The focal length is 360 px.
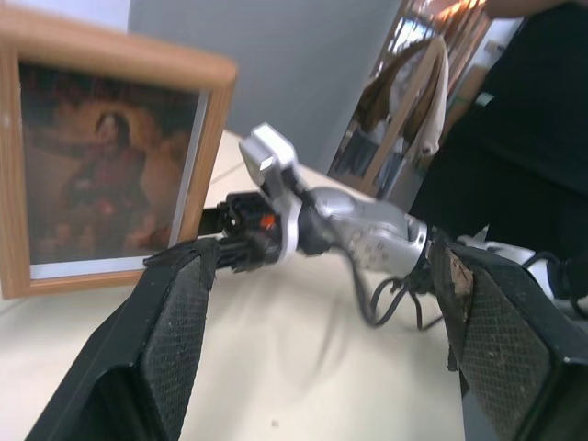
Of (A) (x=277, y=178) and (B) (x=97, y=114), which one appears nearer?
(B) (x=97, y=114)

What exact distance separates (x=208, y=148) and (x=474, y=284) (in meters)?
0.187

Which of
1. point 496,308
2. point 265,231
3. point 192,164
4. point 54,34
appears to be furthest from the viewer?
point 265,231

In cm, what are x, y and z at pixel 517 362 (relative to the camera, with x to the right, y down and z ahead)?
(4.1, 2.6, 6.5)

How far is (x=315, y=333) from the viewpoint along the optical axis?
0.344 m

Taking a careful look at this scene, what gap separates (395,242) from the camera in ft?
1.080

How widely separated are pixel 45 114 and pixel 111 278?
0.370ft

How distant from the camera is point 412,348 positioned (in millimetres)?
369

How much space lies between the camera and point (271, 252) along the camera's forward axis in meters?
0.305

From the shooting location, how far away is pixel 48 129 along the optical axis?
17.5 centimetres

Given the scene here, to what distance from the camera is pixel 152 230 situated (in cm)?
24.6

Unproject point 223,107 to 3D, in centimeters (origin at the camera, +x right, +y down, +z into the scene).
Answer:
(-4.2, -6.9, 21.8)

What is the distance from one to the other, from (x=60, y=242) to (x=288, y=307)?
211mm

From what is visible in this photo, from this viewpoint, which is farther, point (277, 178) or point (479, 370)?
point (277, 178)

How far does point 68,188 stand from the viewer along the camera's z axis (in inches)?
7.85

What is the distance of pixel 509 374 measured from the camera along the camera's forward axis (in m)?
0.067
